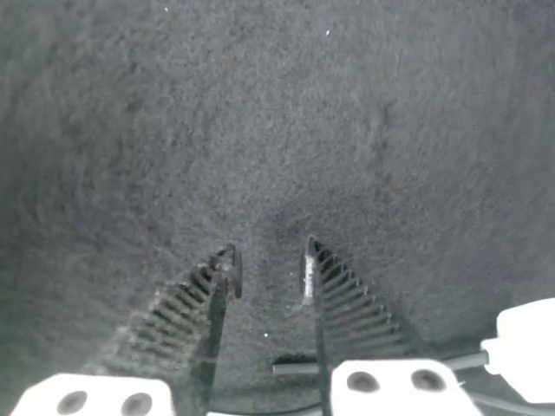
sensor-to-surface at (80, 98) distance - 13 cm.
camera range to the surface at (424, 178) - 13 cm.
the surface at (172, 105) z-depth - 13 cm.
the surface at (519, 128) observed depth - 13 cm.
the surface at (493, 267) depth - 14 cm.
